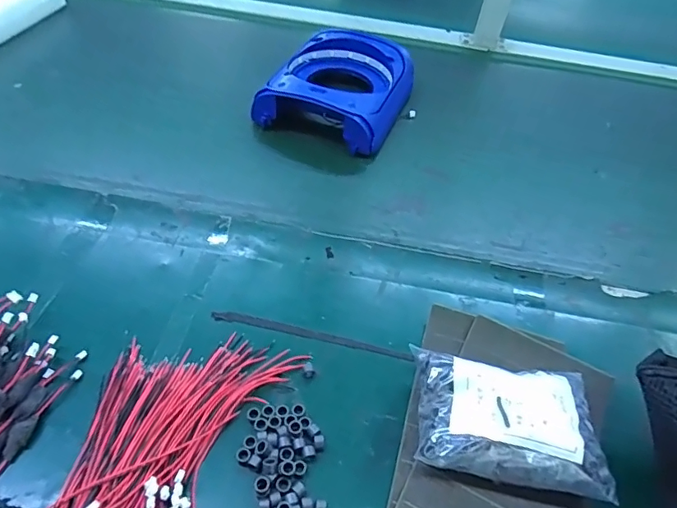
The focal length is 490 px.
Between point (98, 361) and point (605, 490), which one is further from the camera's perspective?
point (98, 361)

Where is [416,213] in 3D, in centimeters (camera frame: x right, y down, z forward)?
(8.9, -4.6, 55.9)

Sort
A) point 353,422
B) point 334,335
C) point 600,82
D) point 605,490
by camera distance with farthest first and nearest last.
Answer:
point 600,82
point 334,335
point 353,422
point 605,490

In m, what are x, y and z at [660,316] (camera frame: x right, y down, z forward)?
(0.312, 0.061, 0.477)

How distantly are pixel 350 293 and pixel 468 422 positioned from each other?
16.9cm

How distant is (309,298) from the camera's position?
45.8cm

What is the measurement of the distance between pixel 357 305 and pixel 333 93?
27.9 centimetres

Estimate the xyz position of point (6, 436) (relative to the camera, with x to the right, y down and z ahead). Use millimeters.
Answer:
(-229, 126, 341)

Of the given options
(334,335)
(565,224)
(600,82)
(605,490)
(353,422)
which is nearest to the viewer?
(605,490)

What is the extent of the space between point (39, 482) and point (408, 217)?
0.406 m

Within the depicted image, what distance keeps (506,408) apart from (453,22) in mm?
1151

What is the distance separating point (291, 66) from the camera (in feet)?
2.210

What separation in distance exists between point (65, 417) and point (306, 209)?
0.986 ft

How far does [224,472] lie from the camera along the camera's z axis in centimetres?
34.7

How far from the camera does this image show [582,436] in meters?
0.339

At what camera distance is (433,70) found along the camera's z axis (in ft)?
2.596

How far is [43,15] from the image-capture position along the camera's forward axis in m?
0.741

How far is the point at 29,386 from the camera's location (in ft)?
1.190

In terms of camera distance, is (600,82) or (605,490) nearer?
(605,490)

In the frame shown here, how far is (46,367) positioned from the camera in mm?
378

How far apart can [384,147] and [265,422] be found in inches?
15.36

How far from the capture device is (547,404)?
0.345 metres

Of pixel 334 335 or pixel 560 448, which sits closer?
pixel 560 448
